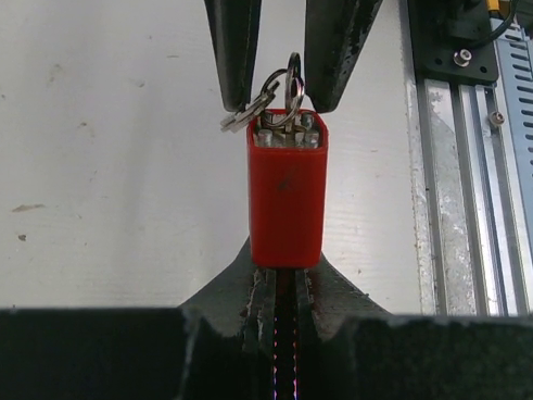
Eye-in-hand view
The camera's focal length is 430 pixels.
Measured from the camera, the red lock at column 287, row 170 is 0.092 meters away.
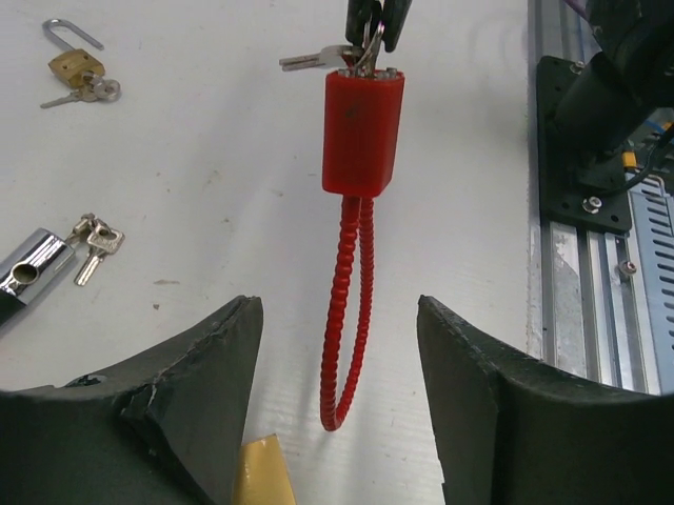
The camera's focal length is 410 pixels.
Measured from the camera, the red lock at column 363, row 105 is 0.101 meters away.
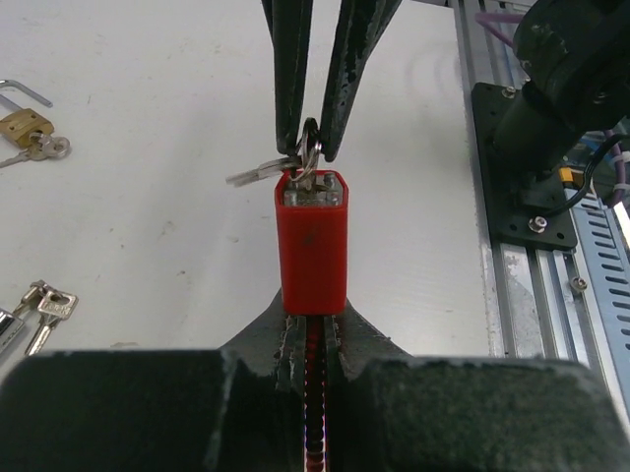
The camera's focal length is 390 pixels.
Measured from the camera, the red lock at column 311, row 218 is 0.091 meters away.
